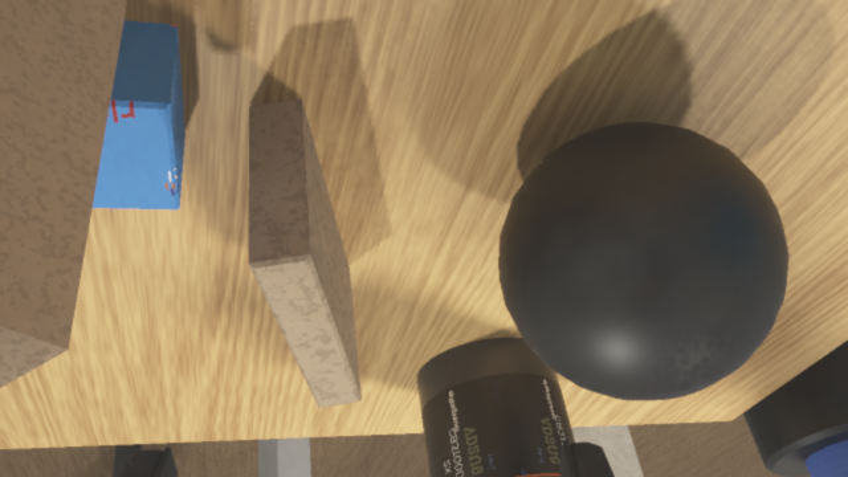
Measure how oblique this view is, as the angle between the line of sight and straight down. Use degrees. 55°.
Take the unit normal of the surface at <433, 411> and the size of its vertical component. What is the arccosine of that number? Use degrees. 90°.
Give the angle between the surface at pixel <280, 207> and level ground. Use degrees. 90°.
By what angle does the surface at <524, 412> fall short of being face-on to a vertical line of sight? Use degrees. 90°.
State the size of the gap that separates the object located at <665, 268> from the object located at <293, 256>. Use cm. 4.0 centimeters.
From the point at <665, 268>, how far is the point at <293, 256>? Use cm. 7.3 centimeters.
